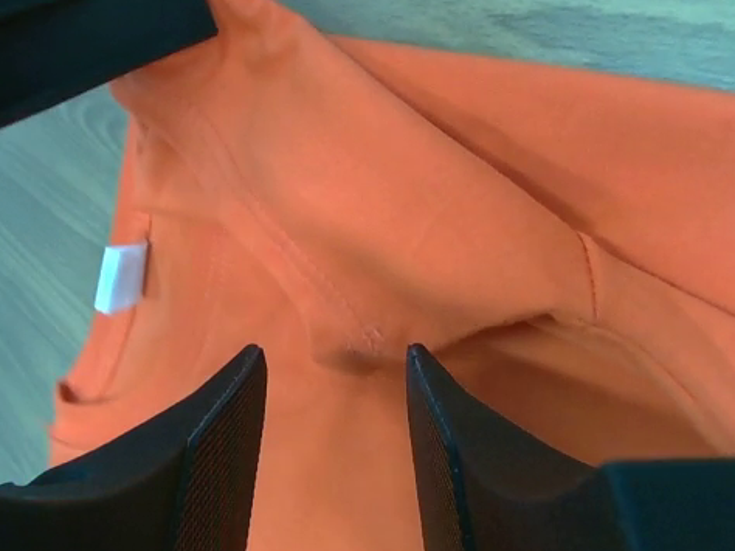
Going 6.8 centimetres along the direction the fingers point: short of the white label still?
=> yes
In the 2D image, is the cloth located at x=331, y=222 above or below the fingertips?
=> above
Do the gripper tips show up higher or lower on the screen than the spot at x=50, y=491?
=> higher
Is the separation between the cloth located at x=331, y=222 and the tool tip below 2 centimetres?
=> no
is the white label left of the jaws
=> yes
